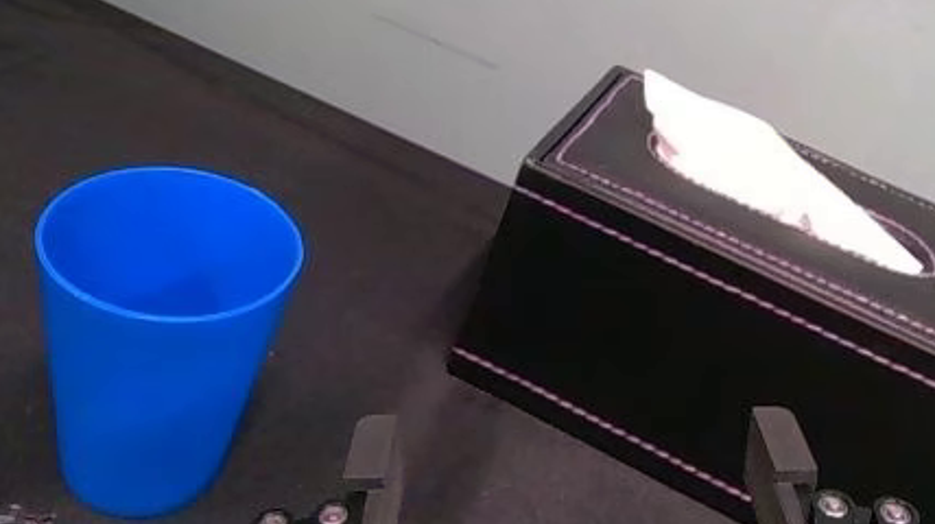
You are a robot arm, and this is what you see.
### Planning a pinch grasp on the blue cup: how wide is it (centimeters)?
5.3 cm

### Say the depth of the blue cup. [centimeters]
25.1 cm

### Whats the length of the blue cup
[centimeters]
9.2 cm

